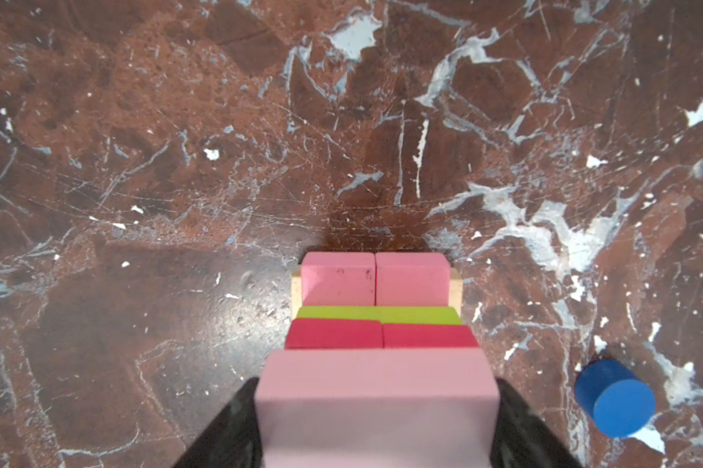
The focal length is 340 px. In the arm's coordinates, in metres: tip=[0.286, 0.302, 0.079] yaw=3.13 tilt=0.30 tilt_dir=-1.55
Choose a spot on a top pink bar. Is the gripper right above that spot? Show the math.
Top pink bar: pixel (377, 413)
Going straight down, the gripper lands at: (368, 394)
Offset right in the image ≈ 0.002 m
Offset up in the image ≈ 0.002 m
Image right, in the arm's axes = (cos(yaw), sin(yaw)) = (cos(3.13), sin(3.13)) = (-1.000, 0.012)
Image up, in the arm's axes = (-sin(yaw), cos(yaw)) = (-0.012, -1.000)
Move = offset right × image right + offset up × image up = 0.002 × (-1.000, 0.012) + 0.002 × (-0.012, -1.000) = (-0.002, -0.002) m
Goal = tip + move = (0.286, 0.302) + (-0.002, -0.002) = (0.284, 0.300) m
Length of the move = √((-0.002)² + (-0.002)²) = 0.003 m
Lined up (within 0.02 m)? 0.003 < 0.02, so yes
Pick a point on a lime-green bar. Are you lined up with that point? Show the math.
Lime-green bar: pixel (377, 315)
Going straight down, the gripper lands at: (368, 394)
Offset right in the image ≈ 0.003 m
Offset up in the image ≈ 0.007 m
Image right, in the arm's axes = (cos(yaw), sin(yaw)) = (cos(3.13), sin(3.13)) = (-1.000, 0.012)
Image up, in the arm's axes = (-sin(yaw), cos(yaw)) = (-0.012, -1.000)
Move = offset right × image right + offset up × image up = 0.003 × (-1.000, 0.012) + 0.007 × (-0.012, -1.000) = (-0.003, -0.007) m
Goal = tip + move = (0.286, 0.302) + (-0.003, -0.007) = (0.283, 0.295) m
Length of the move = √((-0.003)² + (-0.007)²) = 0.008 m
Lined up (within 0.02 m)? 0.008 < 0.02, so yes
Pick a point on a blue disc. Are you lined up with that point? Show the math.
Blue disc: pixel (614, 397)
Going straight down, the gripper lands at: (368, 394)
Offset right in the image ≈ 0.116 m
Offset up in the image ≈ -0.048 m
Image right, in the arm's axes = (cos(yaw), sin(yaw)) = (cos(3.13), sin(3.13)) = (-1.000, 0.012)
Image up, in the arm's axes = (-sin(yaw), cos(yaw)) = (-0.012, -1.000)
Move = offset right × image right + offset up × image up = 0.116 × (-1.000, 0.012) + (-0.048) × (-0.012, -1.000) = (-0.115, 0.049) m
Goal = tip + move = (0.286, 0.302) + (-0.115, 0.049) = (0.171, 0.351) m
Length of the move = √((-0.115)² + 0.049²) = 0.125 m
Lined up (within 0.02 m)? 0.125 ≥ 0.02, so no
